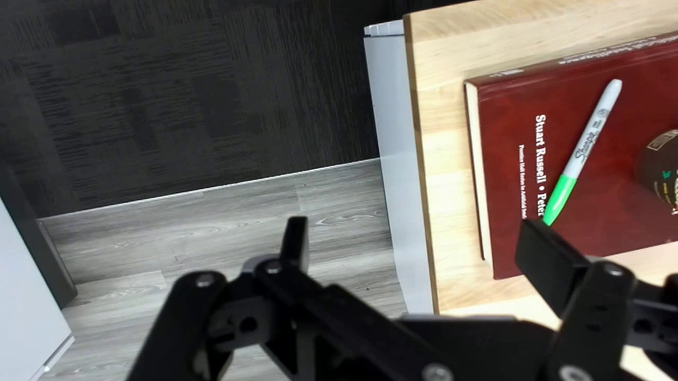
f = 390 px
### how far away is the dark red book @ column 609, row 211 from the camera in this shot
1.2 feet

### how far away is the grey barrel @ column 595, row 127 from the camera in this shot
1.1 feet

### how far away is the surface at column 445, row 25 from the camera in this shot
1.1 feet

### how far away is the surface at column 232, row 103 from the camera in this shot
4.1 feet

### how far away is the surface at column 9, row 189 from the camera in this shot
4.3 feet

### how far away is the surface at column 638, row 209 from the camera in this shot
1.2 feet

